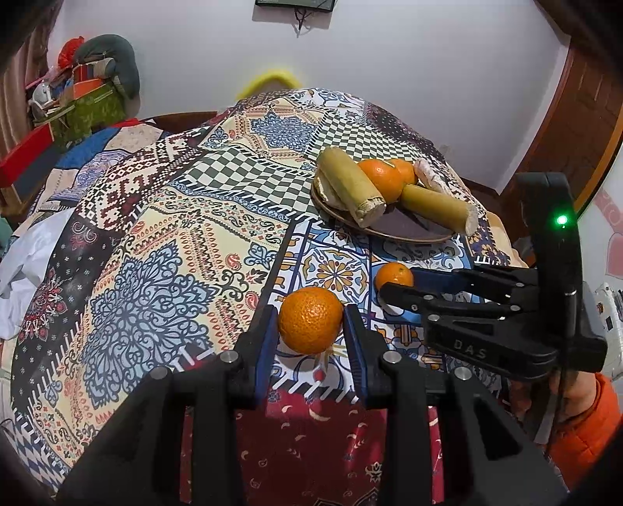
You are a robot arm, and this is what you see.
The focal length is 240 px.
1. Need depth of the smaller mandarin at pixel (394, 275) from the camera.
19.0 cm.
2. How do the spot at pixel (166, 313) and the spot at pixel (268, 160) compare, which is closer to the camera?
The spot at pixel (166, 313).
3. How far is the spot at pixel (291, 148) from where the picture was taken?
37.3 cm.
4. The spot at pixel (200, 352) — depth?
12.9 cm.
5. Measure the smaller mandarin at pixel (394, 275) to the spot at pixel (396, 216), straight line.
11.7 cm.
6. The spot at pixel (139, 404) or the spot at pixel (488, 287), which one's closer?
The spot at pixel (139, 404).
